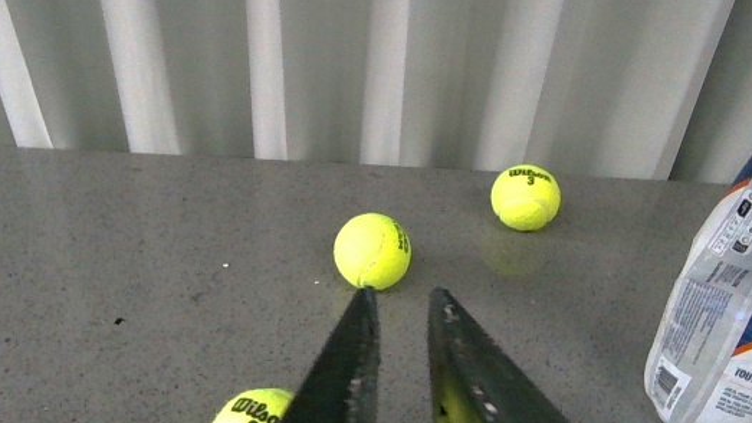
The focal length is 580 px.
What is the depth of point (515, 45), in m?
0.630
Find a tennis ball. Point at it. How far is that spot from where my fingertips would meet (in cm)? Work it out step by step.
Where the fingertips would meet: pixel (393, 310), depth ≈ 10.2 cm
Tennis ball: pixel (370, 245), depth ≈ 48.2 cm
Ahead = object depth - fingertip depth = 48.2 - 10.2 = 38.0 cm
Right of the fingertips ≈ 1.4 cm
Down from the fingertips ≈ 2.5 cm
Total distance = sqrt(ahead^2 + right^2 + down^2) = sqrt(38.0^2 + 1.4^2 + 2.5^2) = 38.1 cm
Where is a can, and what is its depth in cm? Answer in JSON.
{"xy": [725, 360], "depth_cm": 35.6}
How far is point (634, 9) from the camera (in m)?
0.617
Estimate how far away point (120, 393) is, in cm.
40.7
